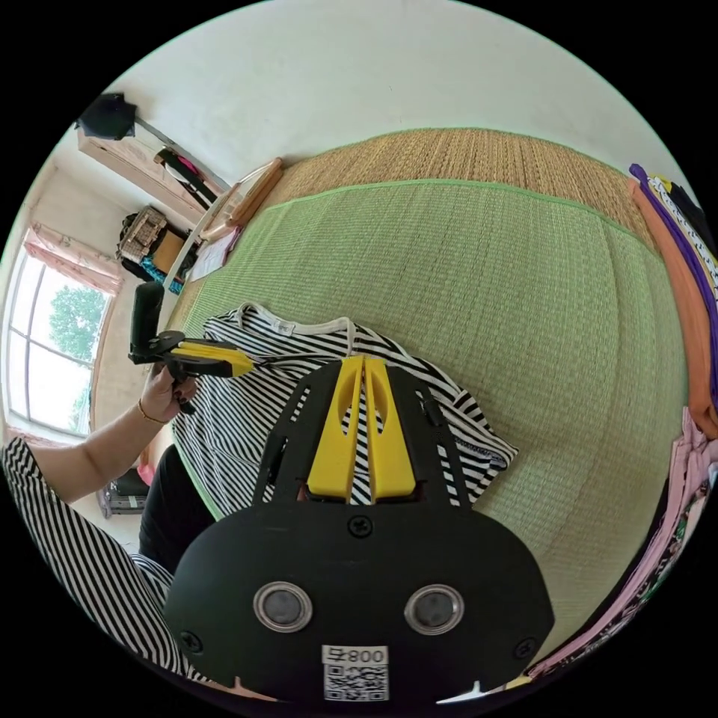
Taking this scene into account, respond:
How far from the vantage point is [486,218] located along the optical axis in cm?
25.1

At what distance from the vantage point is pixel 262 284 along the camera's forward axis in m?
0.451

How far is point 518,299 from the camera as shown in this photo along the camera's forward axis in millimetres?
217

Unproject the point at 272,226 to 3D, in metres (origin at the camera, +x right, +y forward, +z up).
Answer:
(-0.275, 0.515, 0.416)

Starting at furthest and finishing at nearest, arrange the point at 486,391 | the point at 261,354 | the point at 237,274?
the point at 237,274 > the point at 261,354 > the point at 486,391

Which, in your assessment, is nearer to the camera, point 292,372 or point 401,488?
point 401,488

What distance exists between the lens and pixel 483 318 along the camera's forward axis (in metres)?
0.233

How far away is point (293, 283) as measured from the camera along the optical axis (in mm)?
396

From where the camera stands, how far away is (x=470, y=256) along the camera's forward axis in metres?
0.254

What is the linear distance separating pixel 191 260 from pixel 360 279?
8.498ft

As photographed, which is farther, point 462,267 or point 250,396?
point 250,396

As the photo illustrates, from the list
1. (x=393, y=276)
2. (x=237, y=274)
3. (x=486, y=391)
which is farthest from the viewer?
(x=237, y=274)

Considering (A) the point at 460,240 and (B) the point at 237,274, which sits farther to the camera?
(B) the point at 237,274

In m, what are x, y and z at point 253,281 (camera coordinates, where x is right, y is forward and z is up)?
(-0.286, 0.476, 0.215)

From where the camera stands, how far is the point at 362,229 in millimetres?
349

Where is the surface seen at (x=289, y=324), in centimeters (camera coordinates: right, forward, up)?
(-13.6, 36.8, 7.3)

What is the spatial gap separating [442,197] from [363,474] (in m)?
0.463

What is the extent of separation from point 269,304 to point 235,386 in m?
0.188

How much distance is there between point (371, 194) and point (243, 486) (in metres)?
0.651

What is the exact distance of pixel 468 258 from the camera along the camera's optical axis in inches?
10.02

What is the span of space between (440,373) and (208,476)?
52.8 cm

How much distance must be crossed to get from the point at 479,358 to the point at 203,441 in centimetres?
58.4

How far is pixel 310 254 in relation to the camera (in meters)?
0.395
